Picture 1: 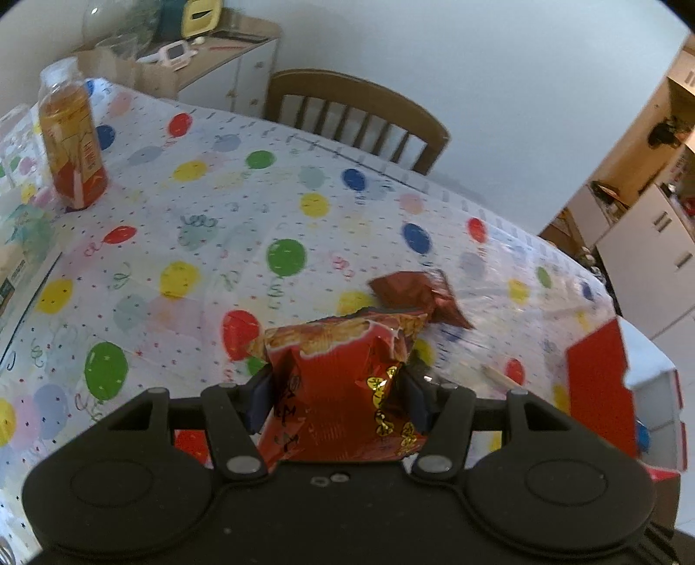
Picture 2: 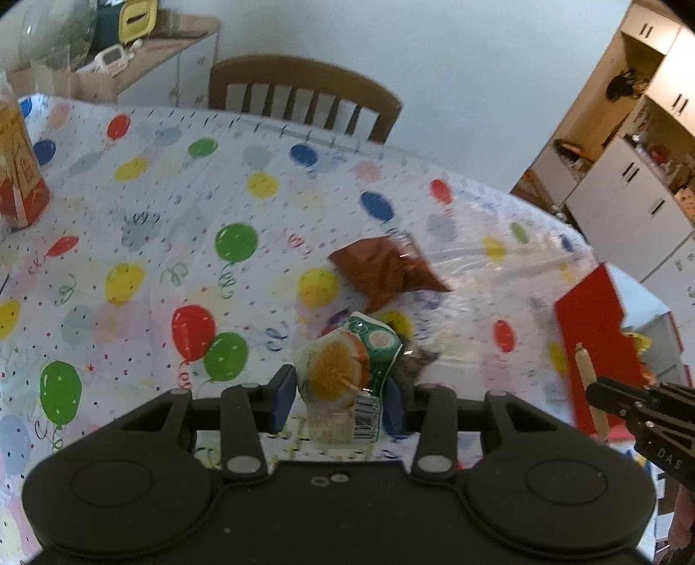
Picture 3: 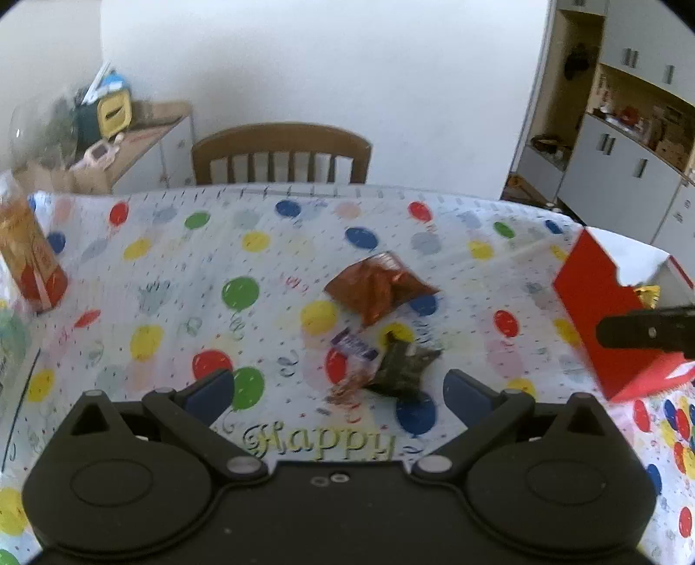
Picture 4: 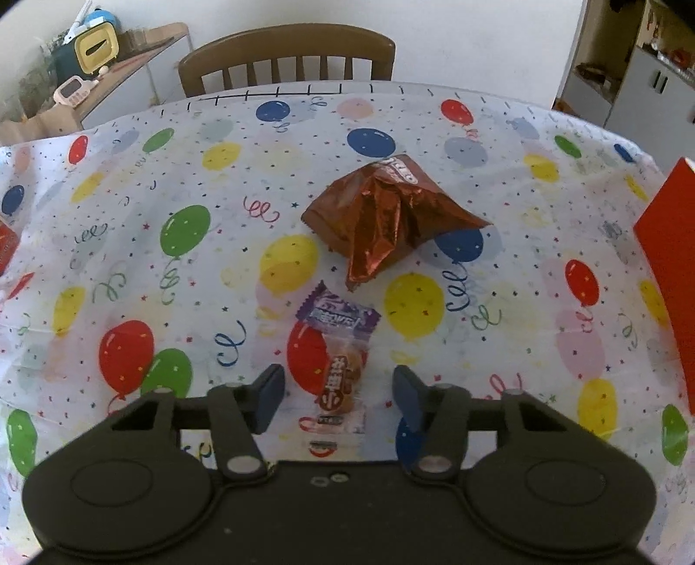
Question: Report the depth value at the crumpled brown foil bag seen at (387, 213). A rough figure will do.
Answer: 7 inches

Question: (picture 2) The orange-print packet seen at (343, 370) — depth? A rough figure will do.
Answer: 5 inches

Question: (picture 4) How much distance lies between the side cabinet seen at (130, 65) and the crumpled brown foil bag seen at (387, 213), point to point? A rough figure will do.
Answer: 30 inches

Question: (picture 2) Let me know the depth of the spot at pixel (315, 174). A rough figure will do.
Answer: 16 inches

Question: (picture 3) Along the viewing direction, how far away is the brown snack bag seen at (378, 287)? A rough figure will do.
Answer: 12 inches

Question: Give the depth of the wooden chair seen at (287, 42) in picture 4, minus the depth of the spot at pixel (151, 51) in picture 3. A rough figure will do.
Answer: -8 inches

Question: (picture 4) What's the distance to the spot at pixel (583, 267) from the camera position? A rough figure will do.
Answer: 8 inches

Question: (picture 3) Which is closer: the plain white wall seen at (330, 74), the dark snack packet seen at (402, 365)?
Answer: the dark snack packet

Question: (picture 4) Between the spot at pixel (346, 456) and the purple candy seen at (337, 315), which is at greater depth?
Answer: the purple candy seen at (337, 315)

